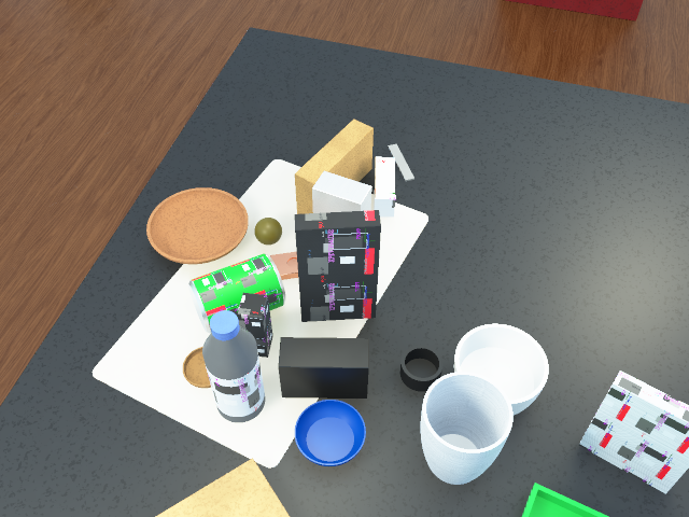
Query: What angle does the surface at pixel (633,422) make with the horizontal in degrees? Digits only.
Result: 90
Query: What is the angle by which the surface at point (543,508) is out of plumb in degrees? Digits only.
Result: 90
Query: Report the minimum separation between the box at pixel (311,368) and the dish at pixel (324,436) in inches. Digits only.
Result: 0.5
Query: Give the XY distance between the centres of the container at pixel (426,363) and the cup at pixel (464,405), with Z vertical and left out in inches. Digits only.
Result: 4.6
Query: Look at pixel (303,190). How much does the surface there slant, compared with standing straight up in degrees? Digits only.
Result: 0
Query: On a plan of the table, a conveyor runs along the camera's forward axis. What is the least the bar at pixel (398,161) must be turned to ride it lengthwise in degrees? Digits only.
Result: 17
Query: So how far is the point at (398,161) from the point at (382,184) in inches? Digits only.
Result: 4.1
